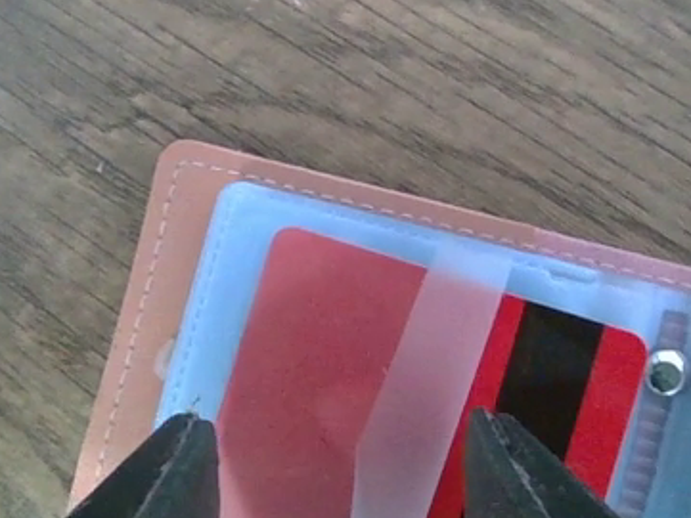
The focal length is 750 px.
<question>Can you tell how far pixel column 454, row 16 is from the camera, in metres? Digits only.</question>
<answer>0.116</answer>
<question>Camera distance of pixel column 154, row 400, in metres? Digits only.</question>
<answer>0.122</answer>
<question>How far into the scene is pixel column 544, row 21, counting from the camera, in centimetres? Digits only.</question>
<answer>11.4</answer>
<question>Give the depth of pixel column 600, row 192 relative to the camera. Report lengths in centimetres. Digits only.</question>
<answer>11.4</answer>
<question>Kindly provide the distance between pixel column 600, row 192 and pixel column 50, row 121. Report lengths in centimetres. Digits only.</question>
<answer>9.0</answer>
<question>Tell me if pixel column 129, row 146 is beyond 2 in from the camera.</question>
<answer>yes</answer>
